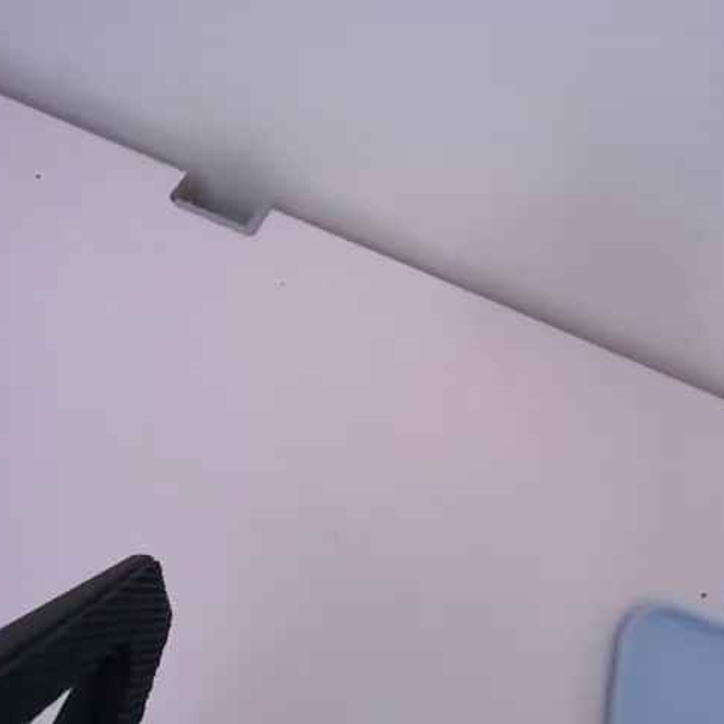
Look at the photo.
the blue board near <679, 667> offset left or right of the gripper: 14.4cm right.
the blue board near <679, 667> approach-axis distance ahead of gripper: 17.8cm.
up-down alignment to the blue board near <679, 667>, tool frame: 25.4cm down.
